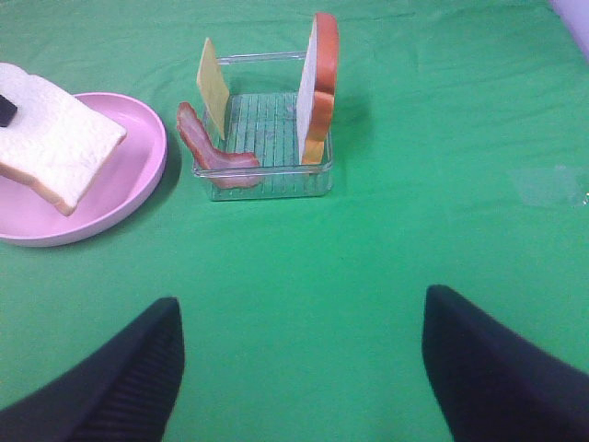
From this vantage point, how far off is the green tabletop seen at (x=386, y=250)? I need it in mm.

410

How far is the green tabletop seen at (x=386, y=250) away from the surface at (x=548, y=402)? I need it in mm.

345

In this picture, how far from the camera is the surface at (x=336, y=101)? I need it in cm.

54.8

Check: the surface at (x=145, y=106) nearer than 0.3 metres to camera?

No.

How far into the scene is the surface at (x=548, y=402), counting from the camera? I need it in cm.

6.8

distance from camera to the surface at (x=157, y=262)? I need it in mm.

417

